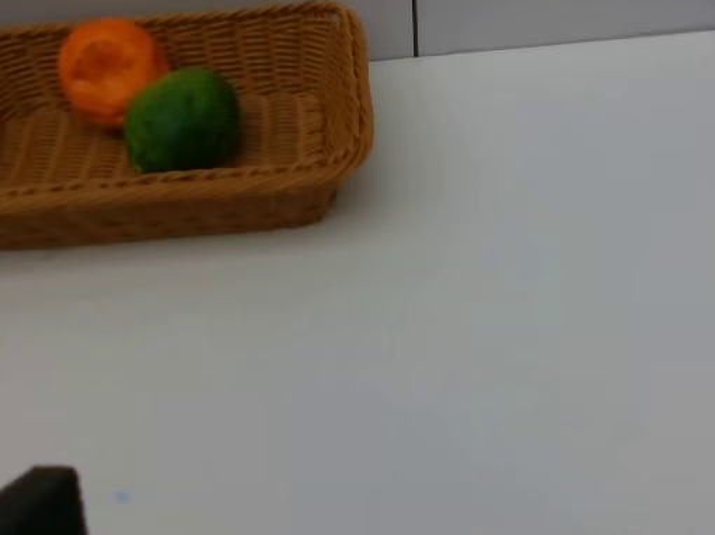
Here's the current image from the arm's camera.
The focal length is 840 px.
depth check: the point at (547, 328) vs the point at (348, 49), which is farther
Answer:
My answer is the point at (348, 49).
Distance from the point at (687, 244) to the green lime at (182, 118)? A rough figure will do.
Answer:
Best guess: 0.32 metres.
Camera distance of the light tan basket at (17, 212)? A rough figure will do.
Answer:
The depth is 0.49 metres.
